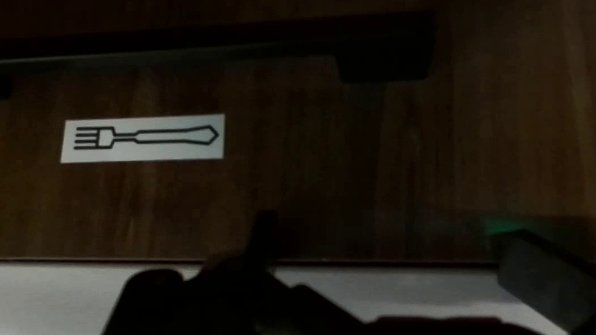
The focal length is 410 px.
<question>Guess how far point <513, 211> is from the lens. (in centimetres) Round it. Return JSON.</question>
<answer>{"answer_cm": 15}</answer>
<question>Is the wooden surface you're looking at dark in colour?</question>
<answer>Yes, it is</answer>
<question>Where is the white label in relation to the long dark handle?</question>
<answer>The white label is below the dark handle, on the wooden front.</answer>
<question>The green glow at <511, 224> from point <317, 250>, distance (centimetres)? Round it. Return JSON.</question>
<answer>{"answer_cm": 7}</answer>
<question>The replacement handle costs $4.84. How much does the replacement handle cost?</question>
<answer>The replacement handle costs $4.84.</answer>
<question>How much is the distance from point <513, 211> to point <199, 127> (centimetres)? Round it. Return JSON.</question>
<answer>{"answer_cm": 12}</answer>
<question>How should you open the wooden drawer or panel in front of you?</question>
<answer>Grip the dark handle and pull gently</answer>
